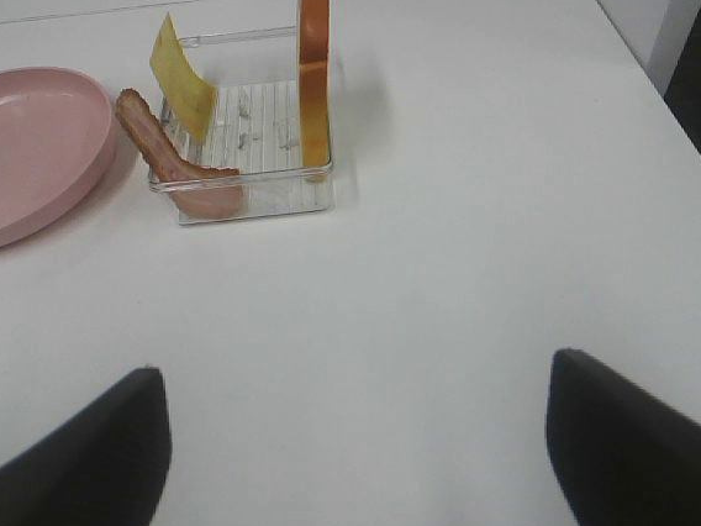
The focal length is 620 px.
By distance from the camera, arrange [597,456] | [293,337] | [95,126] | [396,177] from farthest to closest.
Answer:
1. [95,126]
2. [396,177]
3. [293,337]
4. [597,456]

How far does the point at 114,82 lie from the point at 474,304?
1.335ft

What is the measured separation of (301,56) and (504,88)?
8.57 inches

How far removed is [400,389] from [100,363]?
0.19 meters

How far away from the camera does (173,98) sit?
0.49 m

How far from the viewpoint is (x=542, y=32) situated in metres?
0.59

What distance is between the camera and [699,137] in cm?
148.1

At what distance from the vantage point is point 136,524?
0.10 meters

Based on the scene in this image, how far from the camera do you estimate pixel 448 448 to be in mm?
346

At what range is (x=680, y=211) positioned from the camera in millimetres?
444

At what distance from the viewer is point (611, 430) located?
0.321 feet

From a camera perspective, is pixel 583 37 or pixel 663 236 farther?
pixel 583 37

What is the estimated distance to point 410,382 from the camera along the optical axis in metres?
0.37

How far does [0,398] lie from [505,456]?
304 millimetres

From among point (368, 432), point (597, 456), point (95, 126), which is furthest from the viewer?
point (95, 126)

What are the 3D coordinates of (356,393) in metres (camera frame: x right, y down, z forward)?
(0.003, 0.078, 0.371)

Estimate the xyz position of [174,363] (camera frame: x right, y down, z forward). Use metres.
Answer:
(-0.111, 0.064, 0.393)

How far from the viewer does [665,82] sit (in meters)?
0.57

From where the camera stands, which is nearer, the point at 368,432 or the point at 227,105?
the point at 368,432

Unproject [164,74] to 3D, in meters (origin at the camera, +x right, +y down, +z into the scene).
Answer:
(-0.148, -0.150, 0.488)

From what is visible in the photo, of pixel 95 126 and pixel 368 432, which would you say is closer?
pixel 368 432

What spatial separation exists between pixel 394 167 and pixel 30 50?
0.41 metres

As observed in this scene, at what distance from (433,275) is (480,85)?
0.22 m
